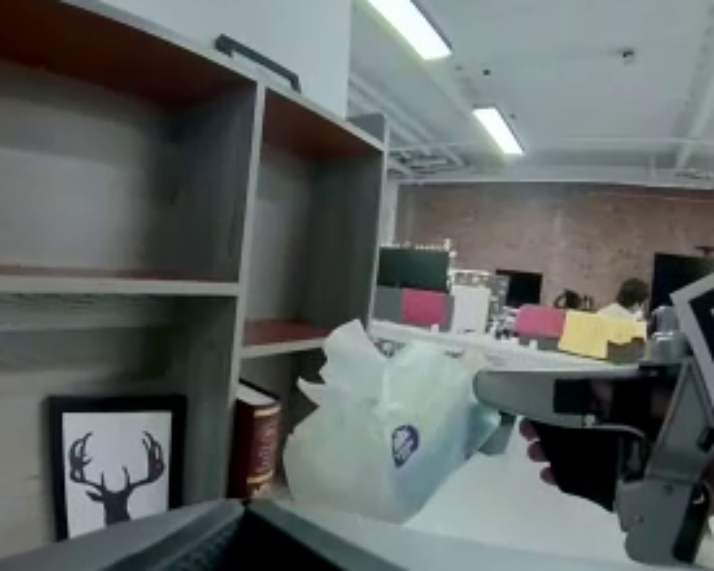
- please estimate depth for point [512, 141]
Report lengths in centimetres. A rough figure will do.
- approximately 378cm
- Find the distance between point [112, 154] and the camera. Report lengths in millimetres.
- approximately 352mm
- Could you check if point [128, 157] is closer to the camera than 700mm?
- yes
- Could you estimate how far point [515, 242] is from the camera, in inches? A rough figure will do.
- approximately 193in
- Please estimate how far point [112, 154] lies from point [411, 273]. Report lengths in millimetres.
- approximately 2503mm
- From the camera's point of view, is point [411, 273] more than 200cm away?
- yes
